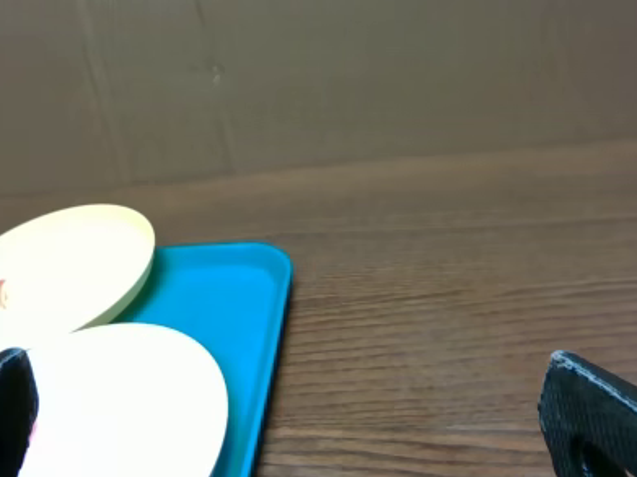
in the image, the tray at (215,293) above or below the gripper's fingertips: above
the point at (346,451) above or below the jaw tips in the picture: below
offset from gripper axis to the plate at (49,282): 21 centimetres left; 20 centimetres down
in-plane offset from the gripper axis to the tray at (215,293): 6 centimetres left; 19 centimetres down
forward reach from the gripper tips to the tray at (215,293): 28 centimetres
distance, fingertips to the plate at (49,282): 43 centimetres
